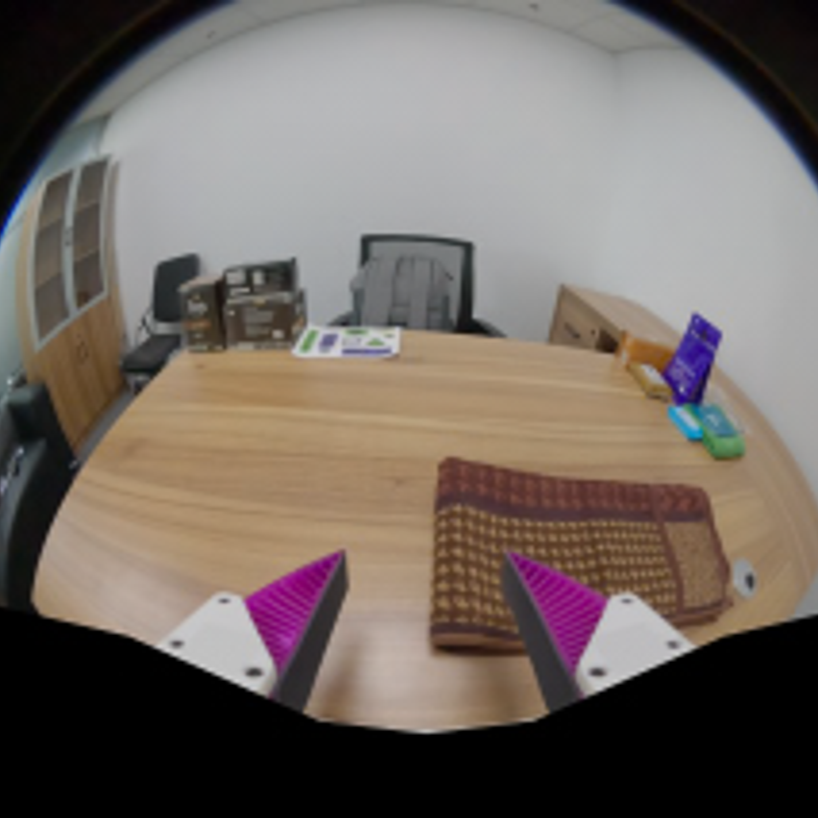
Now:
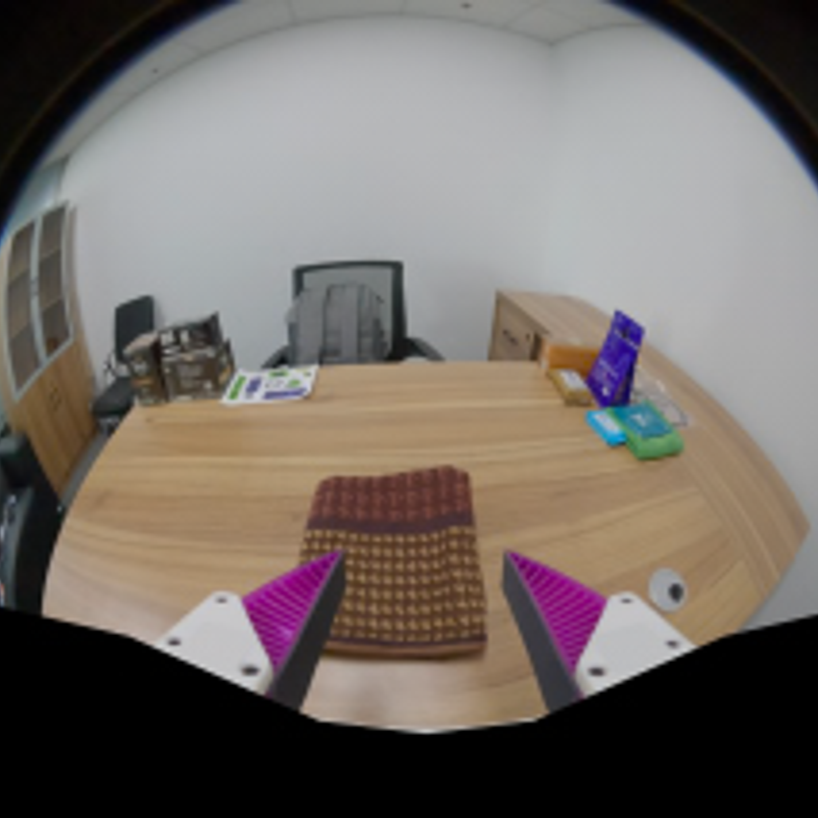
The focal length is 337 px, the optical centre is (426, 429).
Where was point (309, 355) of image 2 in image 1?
[376, 322]
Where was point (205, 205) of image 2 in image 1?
[263, 168]
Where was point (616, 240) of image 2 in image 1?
[677, 249]
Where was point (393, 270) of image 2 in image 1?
[463, 250]
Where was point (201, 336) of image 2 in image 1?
[278, 278]
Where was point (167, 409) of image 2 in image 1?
[223, 356]
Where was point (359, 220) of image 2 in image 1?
[425, 199]
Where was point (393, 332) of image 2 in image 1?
[460, 311]
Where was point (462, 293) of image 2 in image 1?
[522, 284]
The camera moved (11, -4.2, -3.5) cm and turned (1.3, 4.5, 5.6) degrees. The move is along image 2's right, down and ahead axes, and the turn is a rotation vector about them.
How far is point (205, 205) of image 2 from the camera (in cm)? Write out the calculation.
In image 1: (263, 168)
Lens distortion: too large to triangulate
Depth ≈ 111.5 cm
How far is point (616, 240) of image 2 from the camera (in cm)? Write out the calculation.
In image 1: (677, 249)
Lens distortion: too large to triangulate
Depth ≈ 111.7 cm
